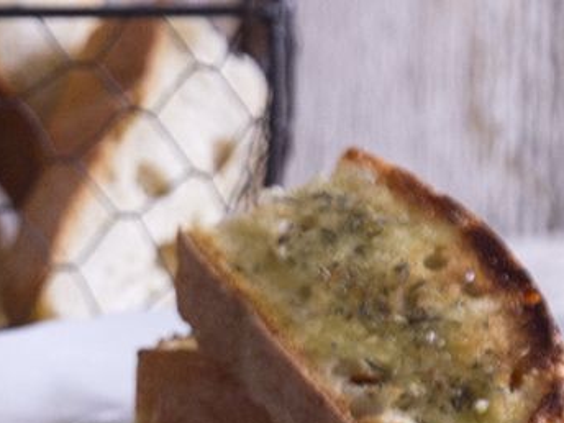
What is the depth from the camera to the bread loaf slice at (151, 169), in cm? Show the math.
Edge pixels: (187, 19), (96, 314)
Real size across the view ~ 9.3 cm
Size in pixels = sqrt((187 - 96)**2 + (314 - 19)**2) = 309 px
Focal length ~ 3400 px
Distance = focal length * real size / size in pixels = 3400 * 9.3 / 309 = 102.3 cm
